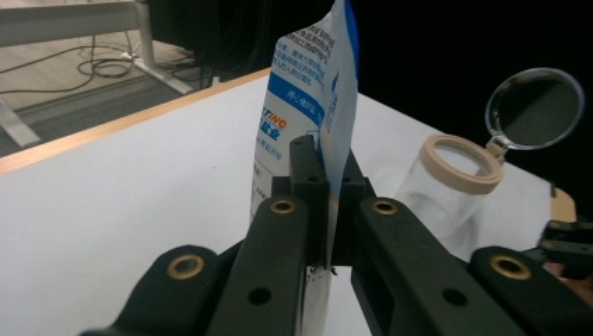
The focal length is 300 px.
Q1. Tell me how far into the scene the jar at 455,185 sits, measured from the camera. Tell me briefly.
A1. Its depth is about 28.8 cm.

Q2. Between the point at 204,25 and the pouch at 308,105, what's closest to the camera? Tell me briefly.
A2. The pouch at 308,105, by the look of it.

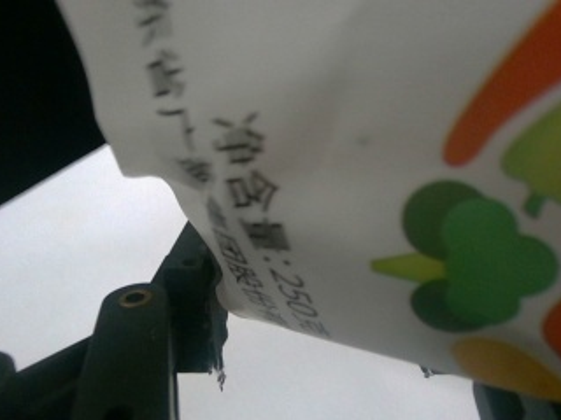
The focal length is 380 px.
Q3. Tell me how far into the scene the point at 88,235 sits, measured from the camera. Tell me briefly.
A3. Its depth is about 30.2 cm.

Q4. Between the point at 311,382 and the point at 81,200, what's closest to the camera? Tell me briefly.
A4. The point at 311,382, by the look of it.

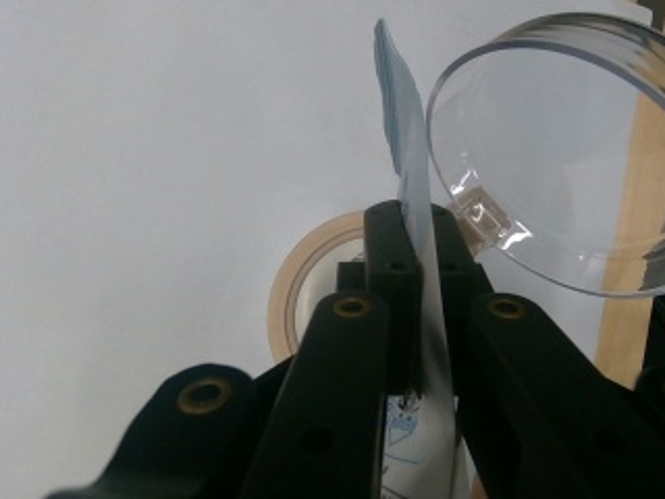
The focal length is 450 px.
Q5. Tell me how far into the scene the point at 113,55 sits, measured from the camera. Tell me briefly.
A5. Its depth is about 26.7 cm.

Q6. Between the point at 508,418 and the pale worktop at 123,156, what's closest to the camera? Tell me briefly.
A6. The point at 508,418, by the look of it.

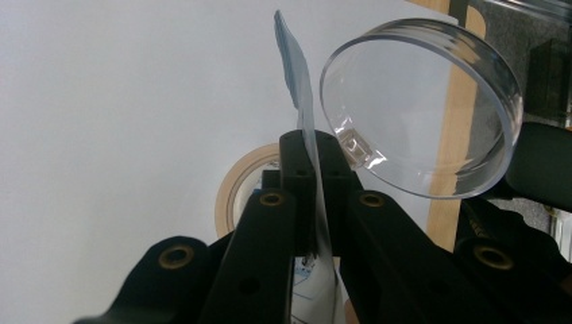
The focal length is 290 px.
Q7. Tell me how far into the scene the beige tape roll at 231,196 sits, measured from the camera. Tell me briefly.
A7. Its depth is about 16.0 cm.

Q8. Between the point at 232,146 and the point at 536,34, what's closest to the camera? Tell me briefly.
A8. The point at 232,146, by the look of it.

